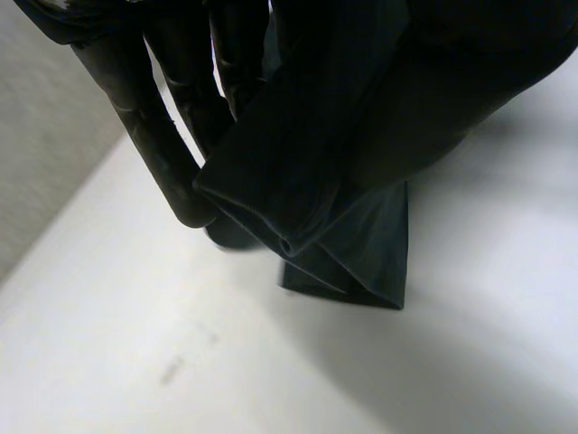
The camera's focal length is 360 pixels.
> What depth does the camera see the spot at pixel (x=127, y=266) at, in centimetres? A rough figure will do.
The image puts the spot at pixel (x=127, y=266) at a depth of 44 centimeters.
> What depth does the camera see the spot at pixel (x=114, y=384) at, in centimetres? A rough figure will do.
The image puts the spot at pixel (x=114, y=384) at a depth of 34 centimeters.
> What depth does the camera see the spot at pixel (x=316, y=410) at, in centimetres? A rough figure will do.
The image puts the spot at pixel (x=316, y=410) at a depth of 22 centimeters.
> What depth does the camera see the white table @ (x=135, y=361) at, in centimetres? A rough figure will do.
The image puts the white table @ (x=135, y=361) at a depth of 34 centimeters.
